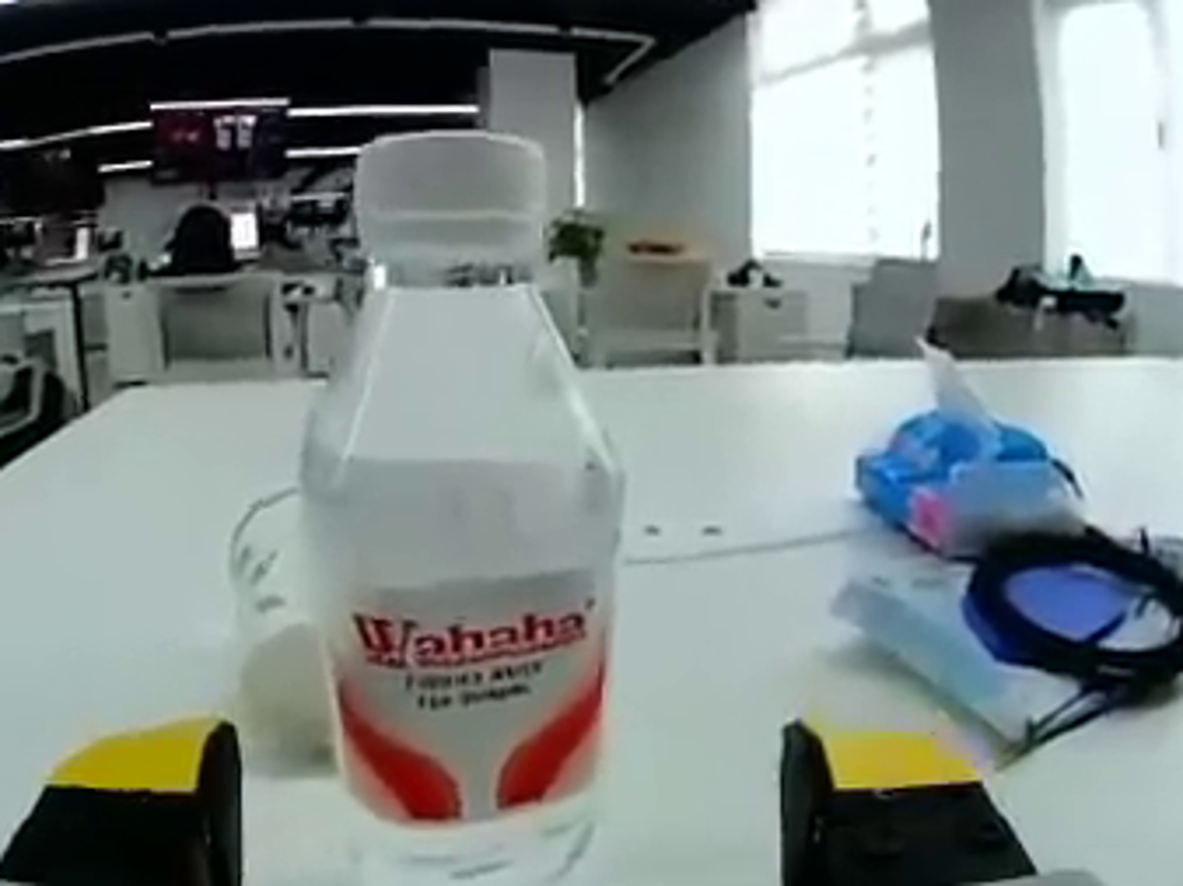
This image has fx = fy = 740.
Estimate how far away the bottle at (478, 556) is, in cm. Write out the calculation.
Real size ≈ 4.8 cm
Edges: (313, 556), (614, 556)
Size in pixels = 614 − 313 = 301 px
Depth = focal length × real size / size in pixels = 740 × 4.8 / 301 = 11.8 cm
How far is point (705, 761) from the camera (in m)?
0.217
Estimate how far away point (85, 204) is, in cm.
382.0
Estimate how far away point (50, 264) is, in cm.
358.5
